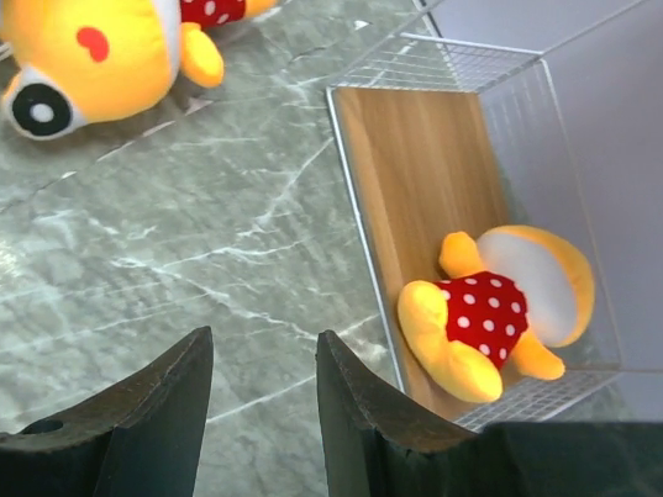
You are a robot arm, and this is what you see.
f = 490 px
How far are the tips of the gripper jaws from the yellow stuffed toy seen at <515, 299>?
293 mm
